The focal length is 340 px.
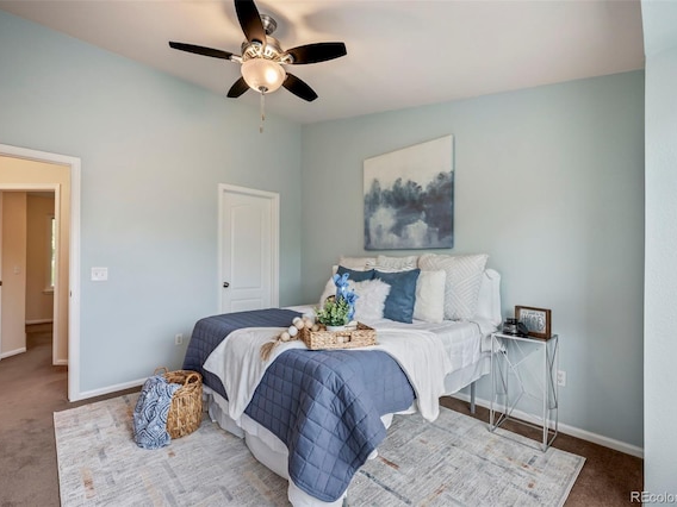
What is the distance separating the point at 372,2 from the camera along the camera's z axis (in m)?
2.09

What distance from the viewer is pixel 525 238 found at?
2.78 metres

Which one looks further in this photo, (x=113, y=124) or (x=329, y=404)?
(x=113, y=124)

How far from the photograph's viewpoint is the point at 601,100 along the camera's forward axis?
97.0 inches

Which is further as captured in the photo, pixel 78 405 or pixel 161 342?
pixel 161 342

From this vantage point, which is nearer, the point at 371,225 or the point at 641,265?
the point at 641,265

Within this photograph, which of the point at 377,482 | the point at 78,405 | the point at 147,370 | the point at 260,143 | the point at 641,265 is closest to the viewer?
the point at 377,482

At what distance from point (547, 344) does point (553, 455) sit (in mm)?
699

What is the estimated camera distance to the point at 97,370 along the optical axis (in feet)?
9.67

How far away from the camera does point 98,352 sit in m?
2.96

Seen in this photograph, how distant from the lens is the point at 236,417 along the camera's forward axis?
2.02 metres

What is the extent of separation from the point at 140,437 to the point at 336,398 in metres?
1.45

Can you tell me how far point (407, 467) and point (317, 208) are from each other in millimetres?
3076

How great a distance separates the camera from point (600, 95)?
2.47 meters

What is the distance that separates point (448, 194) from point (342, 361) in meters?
2.07

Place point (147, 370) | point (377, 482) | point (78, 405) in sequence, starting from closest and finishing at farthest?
1. point (377, 482)
2. point (78, 405)
3. point (147, 370)

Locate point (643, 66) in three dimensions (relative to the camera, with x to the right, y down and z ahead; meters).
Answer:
(1.97, -1.22, 2.30)

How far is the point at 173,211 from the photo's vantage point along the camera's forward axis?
343 cm

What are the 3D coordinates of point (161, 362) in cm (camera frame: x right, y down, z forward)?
(-176, 108, 335)

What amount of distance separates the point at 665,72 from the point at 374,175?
2365 mm

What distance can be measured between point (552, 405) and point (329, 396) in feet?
6.50

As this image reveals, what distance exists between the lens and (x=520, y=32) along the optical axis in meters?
2.19

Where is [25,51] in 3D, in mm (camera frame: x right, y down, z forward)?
(-2438, -1573, 2582)
